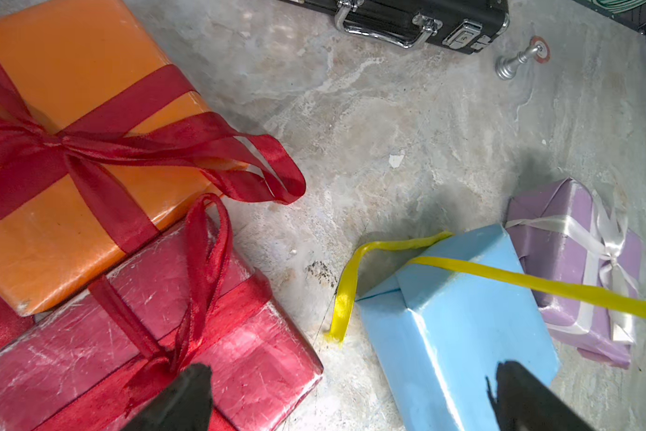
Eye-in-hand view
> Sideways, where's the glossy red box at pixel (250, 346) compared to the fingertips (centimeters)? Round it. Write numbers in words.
Six centimetres left.
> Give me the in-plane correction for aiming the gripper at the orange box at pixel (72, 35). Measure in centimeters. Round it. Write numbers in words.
Sixteen centimetres left / eight centimetres up.
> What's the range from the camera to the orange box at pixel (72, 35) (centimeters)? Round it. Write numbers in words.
Eighteen centimetres.
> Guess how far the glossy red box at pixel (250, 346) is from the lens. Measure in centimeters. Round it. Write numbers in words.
Nineteen centimetres.
